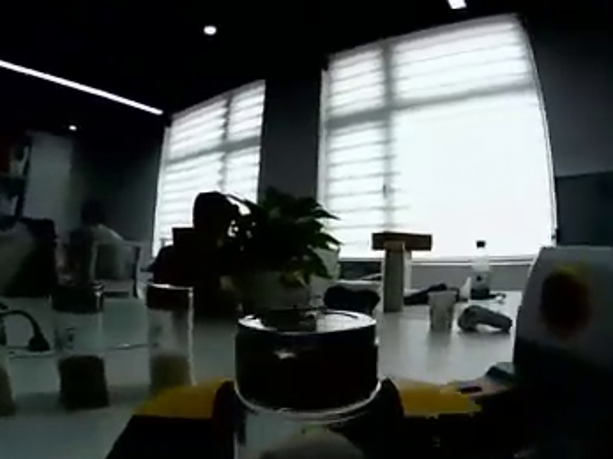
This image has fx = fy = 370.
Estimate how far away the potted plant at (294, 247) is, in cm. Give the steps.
Real span ≈ 32.3 cm
Endpoints: (230, 252), (338, 244)
Apparent span = sqrt((338 - 230)^2 + (252 - 244)^2) = 108 px
Distance from the camera = focal length * real span / apparent span = 370 * 32.3 / 108 = 110.7 cm
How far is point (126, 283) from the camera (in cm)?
253.1
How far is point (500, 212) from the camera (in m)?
2.105
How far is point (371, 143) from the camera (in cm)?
271.2
